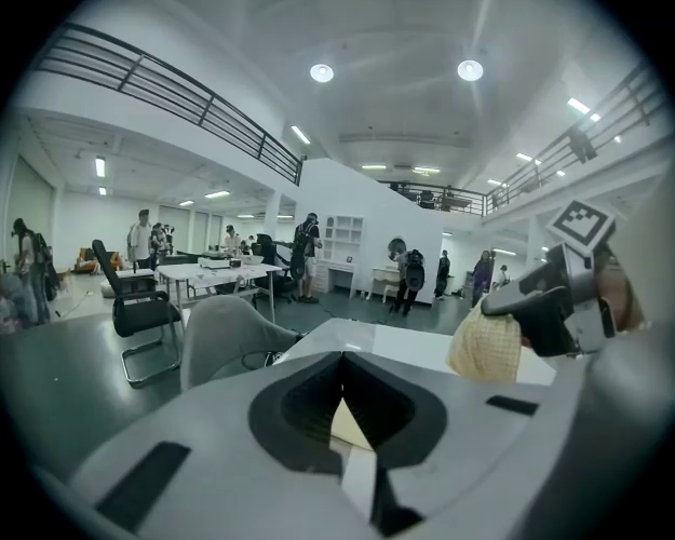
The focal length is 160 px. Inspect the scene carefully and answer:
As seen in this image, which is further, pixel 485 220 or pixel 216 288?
pixel 485 220

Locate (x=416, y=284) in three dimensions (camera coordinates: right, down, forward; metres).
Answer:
(1.358, 0.253, 2.632)

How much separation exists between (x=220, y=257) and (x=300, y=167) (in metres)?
4.319

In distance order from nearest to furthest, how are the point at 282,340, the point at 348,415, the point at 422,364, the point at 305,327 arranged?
1. the point at 348,415
2. the point at 422,364
3. the point at 282,340
4. the point at 305,327

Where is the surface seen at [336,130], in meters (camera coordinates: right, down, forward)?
(-0.069, -5.838, 5.548)

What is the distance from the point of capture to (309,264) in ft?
10.468

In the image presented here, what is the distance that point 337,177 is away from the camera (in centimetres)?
406.8

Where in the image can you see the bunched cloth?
(485, 348)

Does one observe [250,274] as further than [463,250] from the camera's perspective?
No

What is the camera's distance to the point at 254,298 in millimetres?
1951

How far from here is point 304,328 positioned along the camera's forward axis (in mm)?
2025

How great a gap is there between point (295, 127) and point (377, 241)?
545.3 centimetres

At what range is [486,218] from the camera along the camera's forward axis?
369.8 cm

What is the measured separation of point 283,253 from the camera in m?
3.464

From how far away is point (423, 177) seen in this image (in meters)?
7.016

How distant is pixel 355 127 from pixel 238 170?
5.274m

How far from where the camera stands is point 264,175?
3.289m

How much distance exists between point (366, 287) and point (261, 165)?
384.3 centimetres
